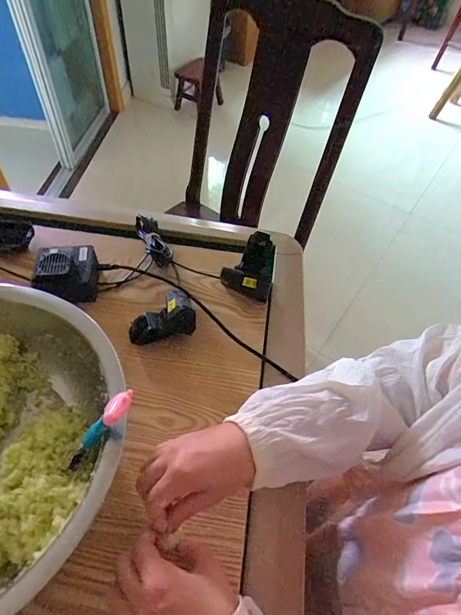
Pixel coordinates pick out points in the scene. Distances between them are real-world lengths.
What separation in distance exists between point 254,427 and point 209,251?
0.344 meters

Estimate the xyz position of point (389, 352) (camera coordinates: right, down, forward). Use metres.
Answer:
(0.171, 0.049, 0.420)

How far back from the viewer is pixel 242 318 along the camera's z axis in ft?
1.809

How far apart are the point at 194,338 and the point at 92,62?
2.264 metres

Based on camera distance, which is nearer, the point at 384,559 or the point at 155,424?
the point at 384,559

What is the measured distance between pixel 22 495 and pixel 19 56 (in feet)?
7.691

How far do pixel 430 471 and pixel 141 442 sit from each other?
0.956 feet

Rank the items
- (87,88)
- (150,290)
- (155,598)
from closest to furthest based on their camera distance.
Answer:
(155,598), (150,290), (87,88)

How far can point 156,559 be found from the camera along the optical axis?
1.020 feet

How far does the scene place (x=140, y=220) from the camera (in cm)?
62.6

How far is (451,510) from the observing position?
29.0 centimetres

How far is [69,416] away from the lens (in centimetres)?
43.6

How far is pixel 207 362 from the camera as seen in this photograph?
0.503 m

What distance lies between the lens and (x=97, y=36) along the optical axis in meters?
2.147

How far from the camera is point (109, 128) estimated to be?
2.509 m

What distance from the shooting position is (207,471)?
0.329 meters

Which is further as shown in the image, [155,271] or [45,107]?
[45,107]

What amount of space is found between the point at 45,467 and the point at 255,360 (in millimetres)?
262

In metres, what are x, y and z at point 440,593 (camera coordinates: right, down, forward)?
(0.151, 0.205, 0.280)

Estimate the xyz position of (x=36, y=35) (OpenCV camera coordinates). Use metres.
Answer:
(-0.836, -1.170, 1.677)

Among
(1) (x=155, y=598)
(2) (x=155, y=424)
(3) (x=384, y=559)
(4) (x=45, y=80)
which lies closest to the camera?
(1) (x=155, y=598)

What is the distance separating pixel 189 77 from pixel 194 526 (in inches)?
98.88

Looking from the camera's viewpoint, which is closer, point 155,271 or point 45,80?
point 155,271
